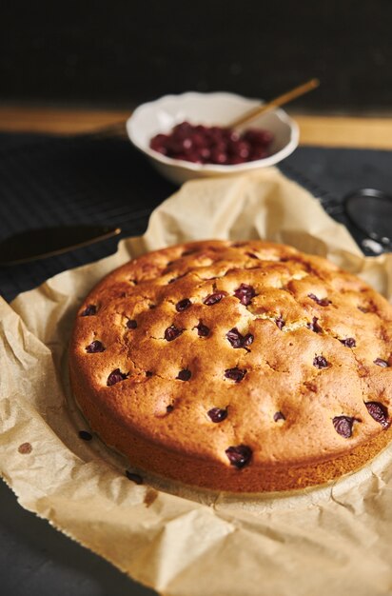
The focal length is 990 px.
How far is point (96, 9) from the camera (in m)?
1.027
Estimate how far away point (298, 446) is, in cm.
64.8
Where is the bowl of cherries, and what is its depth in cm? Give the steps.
Pixel: (208, 134)
Edge pixels: (127, 130), (298, 138)
Size in the image = √((298 - 127)² + (138 - 130)²) = 171 px
Physical size ≈ 15.9 cm
Depth = focal length · physical size / size in the image = 990 · 15.9 / 171 = 92.1 cm
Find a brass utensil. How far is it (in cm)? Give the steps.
Pixel: (276, 103)
Edge pixels: (229, 126), (319, 81)
Size in the image = √((319 - 229)² + (126 - 81)²) = 101 px
Physical size ≈ 9.2 cm
Depth = focal length · physical size / size in the image = 990 · 9.2 / 101 = 90.2 cm
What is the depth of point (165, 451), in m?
0.650
